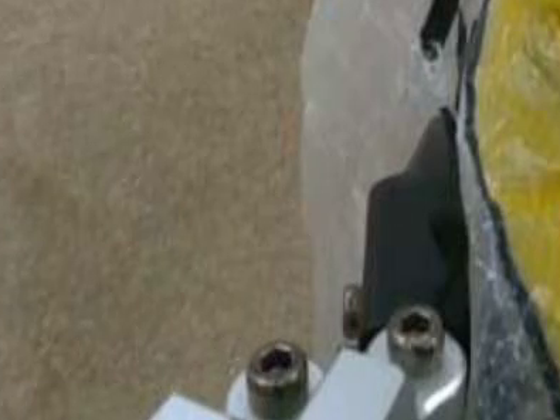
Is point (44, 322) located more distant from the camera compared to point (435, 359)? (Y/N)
Y.
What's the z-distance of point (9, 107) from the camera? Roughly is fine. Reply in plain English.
That's 42 centimetres.
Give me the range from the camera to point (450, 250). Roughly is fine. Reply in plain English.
Around 11 centimetres.
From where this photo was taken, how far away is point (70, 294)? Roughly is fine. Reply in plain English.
Maybe 39 centimetres.
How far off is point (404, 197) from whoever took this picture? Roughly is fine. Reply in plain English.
It's 11 centimetres away.
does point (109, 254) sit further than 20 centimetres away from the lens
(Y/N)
Y.
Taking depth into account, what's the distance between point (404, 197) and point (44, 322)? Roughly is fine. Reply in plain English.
About 31 centimetres, straight-line.
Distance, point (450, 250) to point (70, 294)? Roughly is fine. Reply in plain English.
Somewhere around 32 centimetres.
